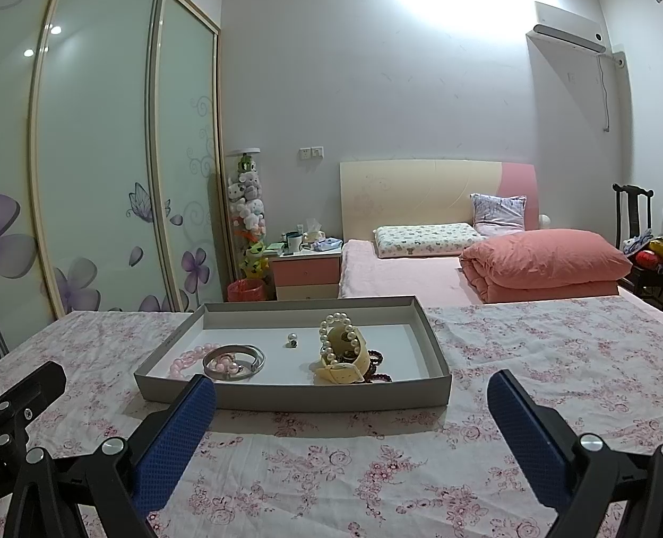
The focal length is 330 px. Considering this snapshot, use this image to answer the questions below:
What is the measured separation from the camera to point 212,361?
1.184ft

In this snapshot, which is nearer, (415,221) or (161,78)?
(161,78)

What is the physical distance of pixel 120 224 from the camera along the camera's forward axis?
123.2cm

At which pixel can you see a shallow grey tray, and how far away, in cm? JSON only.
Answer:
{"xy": [295, 397], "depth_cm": 27.5}

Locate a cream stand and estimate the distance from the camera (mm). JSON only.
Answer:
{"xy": [339, 372], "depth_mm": 309}

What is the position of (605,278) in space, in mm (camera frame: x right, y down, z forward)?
(1099, 24, 981)

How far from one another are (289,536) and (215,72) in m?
2.645

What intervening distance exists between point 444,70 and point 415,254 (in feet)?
4.651

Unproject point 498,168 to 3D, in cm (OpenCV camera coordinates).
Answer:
(118.4, -73.5, 206.3)

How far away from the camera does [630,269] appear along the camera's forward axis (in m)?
0.938

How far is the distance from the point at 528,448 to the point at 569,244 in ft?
4.485

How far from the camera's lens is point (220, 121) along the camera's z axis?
7.131 ft

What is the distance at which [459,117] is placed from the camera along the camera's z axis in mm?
2050

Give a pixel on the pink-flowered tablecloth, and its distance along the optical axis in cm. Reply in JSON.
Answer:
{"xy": [380, 493], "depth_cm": 18.9}

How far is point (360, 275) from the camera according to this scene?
1.615m

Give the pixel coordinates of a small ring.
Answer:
(292, 341)

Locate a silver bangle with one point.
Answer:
(235, 361)

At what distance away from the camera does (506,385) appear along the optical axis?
83 mm

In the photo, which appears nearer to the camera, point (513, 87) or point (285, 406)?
point (285, 406)

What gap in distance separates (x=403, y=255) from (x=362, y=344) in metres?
1.561

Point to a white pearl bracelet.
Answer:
[338,335]

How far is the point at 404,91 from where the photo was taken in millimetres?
2036

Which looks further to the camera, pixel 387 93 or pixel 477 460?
pixel 387 93
